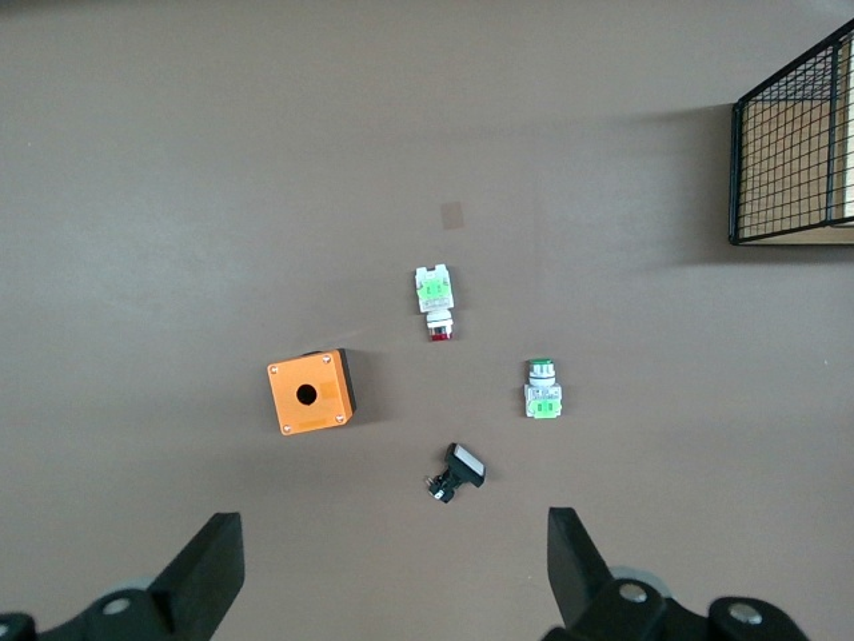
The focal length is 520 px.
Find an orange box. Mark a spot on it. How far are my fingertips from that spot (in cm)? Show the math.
Where the fingertips would meet: at (398, 521), depth ≈ 16.4 cm
Orange box: at (312, 387), depth ≈ 54.5 cm
Forward = object depth − fingertip depth = 54.5 − 16.4 = 38.1 cm
Right of the fingertips ≈ -11.4 cm
Down from the fingertips ≈ 0.3 cm
Straight-line distance = √(forward² + right² + down²) = √(38.1² + (-11.4)² + 0.3²) = 39.8 cm
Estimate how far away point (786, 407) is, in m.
0.585
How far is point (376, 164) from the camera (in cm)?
58.3
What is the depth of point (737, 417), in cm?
58.8
